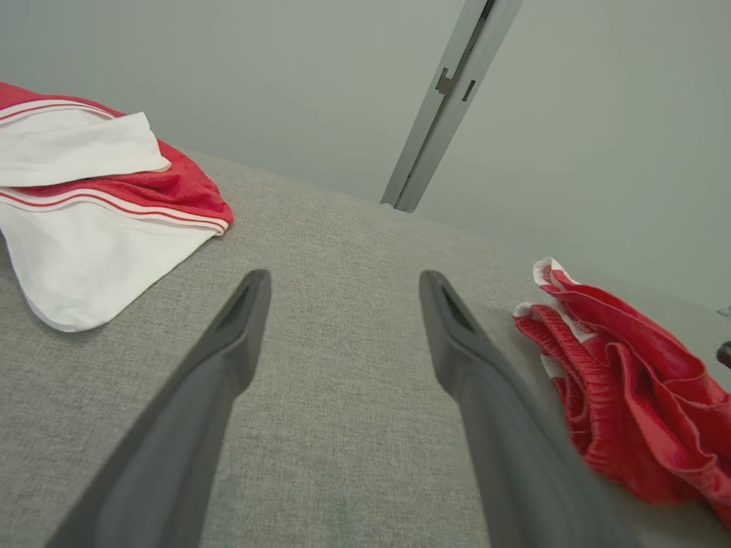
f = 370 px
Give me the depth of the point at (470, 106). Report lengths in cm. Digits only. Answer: 64.7
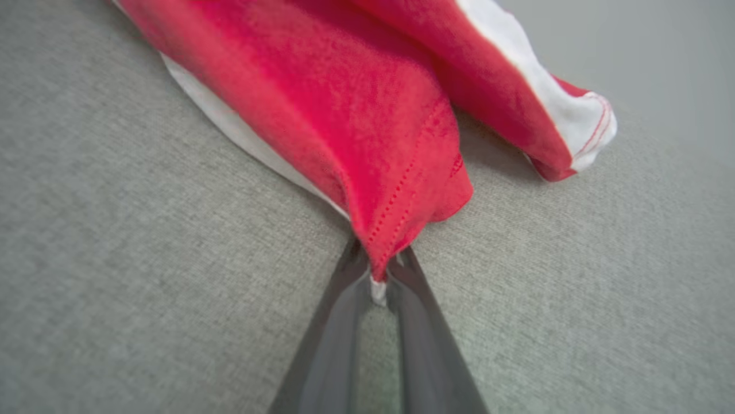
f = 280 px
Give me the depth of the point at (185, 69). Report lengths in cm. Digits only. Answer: 10.3
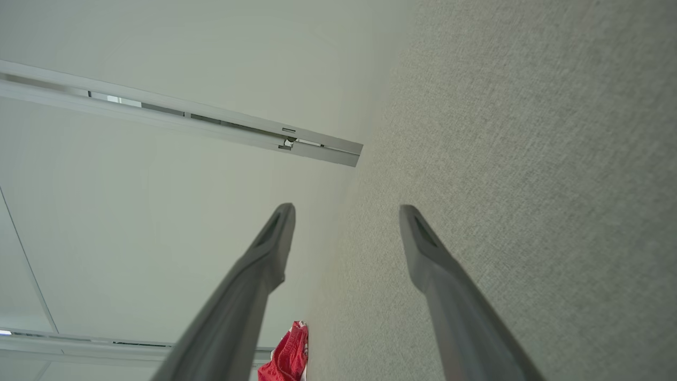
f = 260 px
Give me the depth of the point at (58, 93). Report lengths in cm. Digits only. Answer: 57.3
